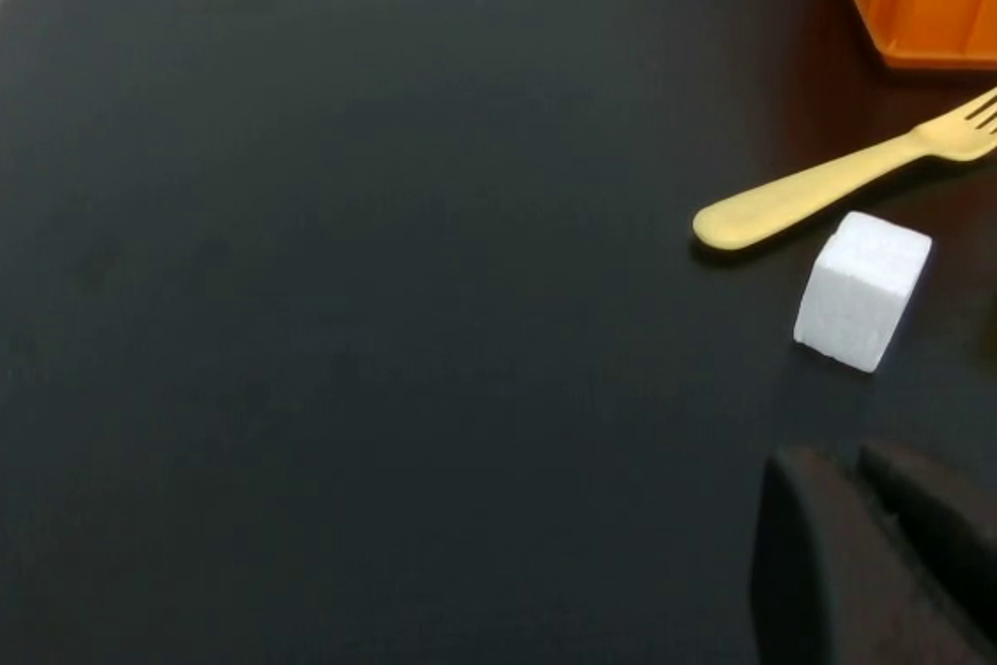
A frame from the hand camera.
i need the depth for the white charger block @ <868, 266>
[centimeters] Roughly 31.7 centimeters.
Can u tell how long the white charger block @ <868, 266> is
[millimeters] It comes to about 45 millimeters.
